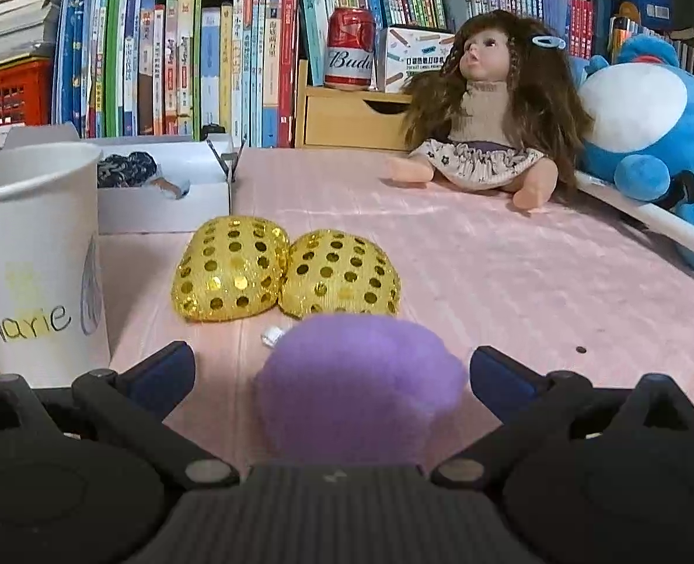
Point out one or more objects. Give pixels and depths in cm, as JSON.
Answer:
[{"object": "doll", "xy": [494, 126], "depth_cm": 43.8}, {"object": "purple pompom", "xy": [359, 395], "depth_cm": 13.3}, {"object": "blue plush", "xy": [663, 144], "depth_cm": 31.3}, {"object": "white pipe", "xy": [692, 237], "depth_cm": 28.7}]

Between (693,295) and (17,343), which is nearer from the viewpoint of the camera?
(17,343)

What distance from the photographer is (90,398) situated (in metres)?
0.07

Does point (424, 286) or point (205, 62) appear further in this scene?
point (205, 62)

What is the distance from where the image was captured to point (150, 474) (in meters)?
0.05

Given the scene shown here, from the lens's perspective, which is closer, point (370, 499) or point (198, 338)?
point (370, 499)

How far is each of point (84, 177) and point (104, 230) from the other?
6.74 inches

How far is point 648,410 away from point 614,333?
0.591ft

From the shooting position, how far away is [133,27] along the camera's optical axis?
0.48m

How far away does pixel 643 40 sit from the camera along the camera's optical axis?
387 mm

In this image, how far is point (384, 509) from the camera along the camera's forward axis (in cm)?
5.1

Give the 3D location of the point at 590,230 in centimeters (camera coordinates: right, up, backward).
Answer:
(23.6, 4.5, -37.3)

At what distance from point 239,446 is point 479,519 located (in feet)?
0.37

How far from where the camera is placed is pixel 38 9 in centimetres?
39.2

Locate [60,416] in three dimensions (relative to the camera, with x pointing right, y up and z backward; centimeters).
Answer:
(-5.8, -2.9, -7.3)

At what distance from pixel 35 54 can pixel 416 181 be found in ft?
1.76

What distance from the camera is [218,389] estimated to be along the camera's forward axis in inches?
6.55

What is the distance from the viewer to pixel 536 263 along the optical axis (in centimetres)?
29.8
